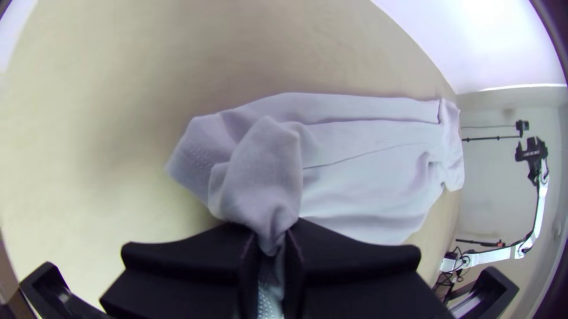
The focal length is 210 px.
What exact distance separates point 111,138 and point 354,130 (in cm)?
17.6

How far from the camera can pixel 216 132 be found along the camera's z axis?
111mm

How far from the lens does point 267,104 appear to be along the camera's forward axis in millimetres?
131

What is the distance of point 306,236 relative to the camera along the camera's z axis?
6.6 cm

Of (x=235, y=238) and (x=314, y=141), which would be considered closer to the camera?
(x=235, y=238)

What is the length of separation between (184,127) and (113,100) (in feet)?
0.15

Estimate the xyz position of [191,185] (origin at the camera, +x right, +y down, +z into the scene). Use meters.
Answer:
(-0.044, 0.013, 0.107)

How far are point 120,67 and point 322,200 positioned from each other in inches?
6.43

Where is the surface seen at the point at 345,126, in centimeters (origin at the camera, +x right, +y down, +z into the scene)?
(6.1, -3.0, 15.8)

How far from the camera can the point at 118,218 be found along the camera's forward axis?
8.7 centimetres

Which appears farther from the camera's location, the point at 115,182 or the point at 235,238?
the point at 115,182

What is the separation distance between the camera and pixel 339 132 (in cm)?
15.4

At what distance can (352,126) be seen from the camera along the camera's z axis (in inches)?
6.37

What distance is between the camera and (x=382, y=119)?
0.19 meters

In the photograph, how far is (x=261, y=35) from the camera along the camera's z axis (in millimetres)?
131

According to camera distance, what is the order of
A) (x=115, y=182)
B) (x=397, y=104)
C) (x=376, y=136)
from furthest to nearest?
(x=397, y=104), (x=376, y=136), (x=115, y=182)

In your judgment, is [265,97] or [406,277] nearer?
[406,277]

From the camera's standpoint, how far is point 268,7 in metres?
0.13

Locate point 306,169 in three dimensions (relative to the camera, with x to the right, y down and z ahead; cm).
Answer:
(2.5, 0.5, 14.2)

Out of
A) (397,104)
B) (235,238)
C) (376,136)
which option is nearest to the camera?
(235,238)

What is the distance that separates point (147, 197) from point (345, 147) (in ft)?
0.48

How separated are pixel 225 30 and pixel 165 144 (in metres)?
0.09

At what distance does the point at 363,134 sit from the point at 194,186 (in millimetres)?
143
